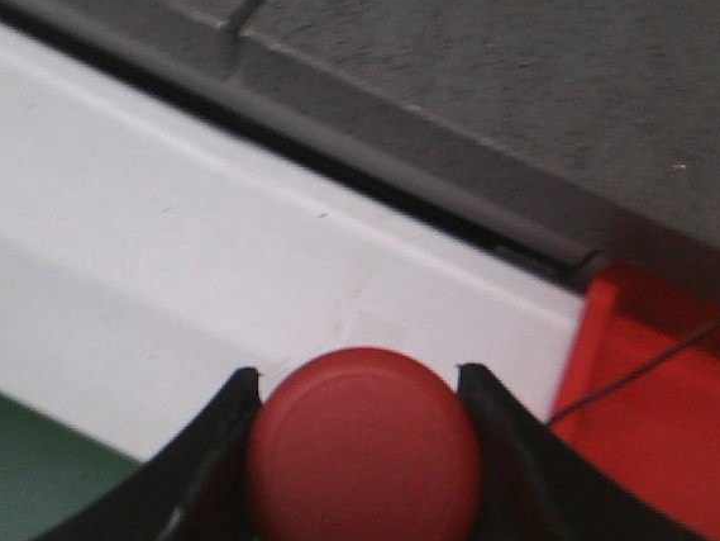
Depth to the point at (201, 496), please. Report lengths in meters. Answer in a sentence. The point at (201, 496) lies at roughly 0.08 m from the camera.
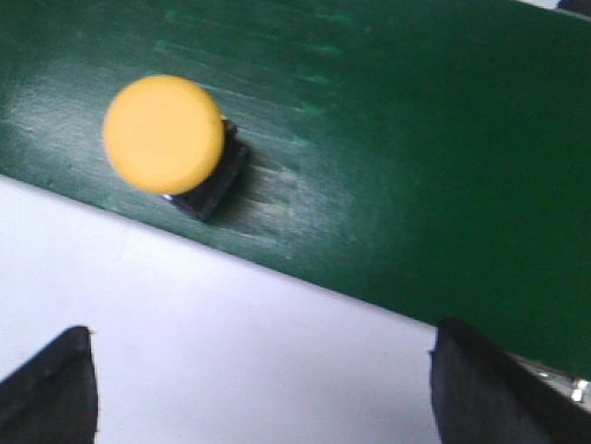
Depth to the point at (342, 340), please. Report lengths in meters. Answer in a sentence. The point at (342, 340) lies at roughly 0.32 m from the camera.
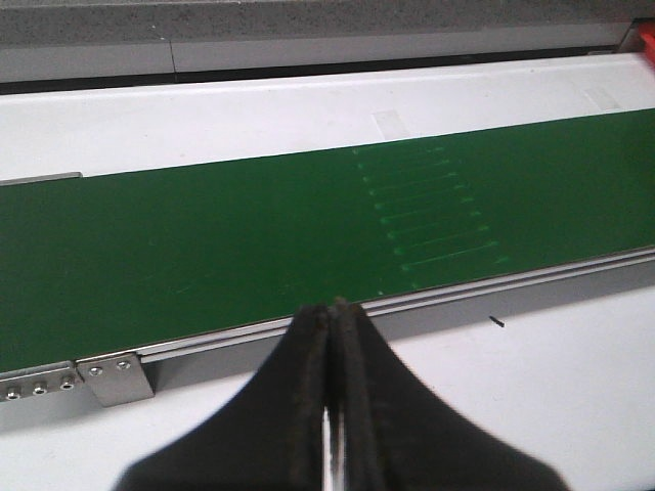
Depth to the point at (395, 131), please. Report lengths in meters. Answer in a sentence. The point at (395, 131) lies at roughly 0.55 m from the camera.
